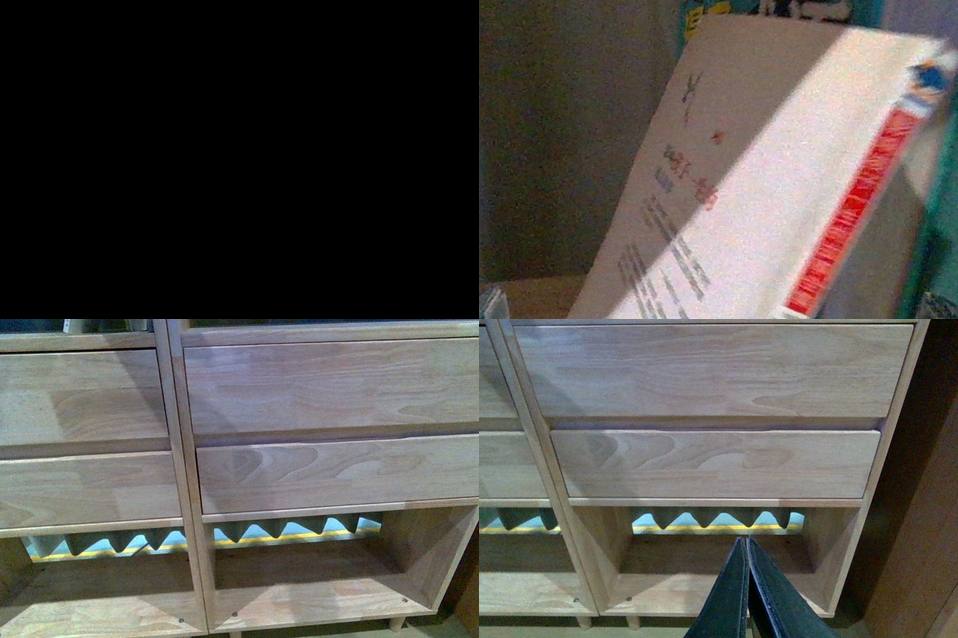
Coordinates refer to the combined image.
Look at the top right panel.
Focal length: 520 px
- How far into the scene is the pale-covered book located at <745, 206>, counting from the camera? (Unit: cm) Digits only.
= 13.2
- Which way should the end effector shift to line up with the pale-covered book located at <745, 206>, left or right?
= right
